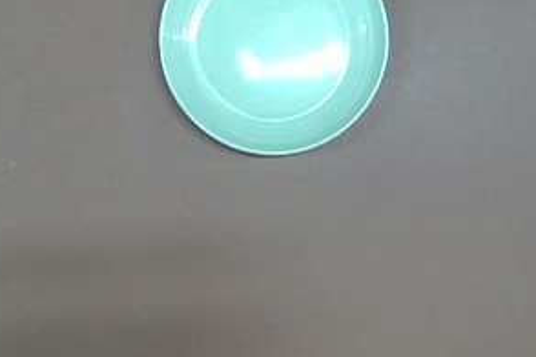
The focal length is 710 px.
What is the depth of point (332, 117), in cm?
62.2
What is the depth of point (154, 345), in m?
0.652
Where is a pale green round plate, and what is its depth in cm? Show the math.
Location: (274, 33)
Endpoints: (161, 39), (387, 39)
Apparent size = 387 - 161 = 226 px
Actual size ≈ 19.6 cm
Depth = focal length × actual size / apparent size = 710 × 19.6 / 226 = 61.6 cm
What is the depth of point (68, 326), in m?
0.651
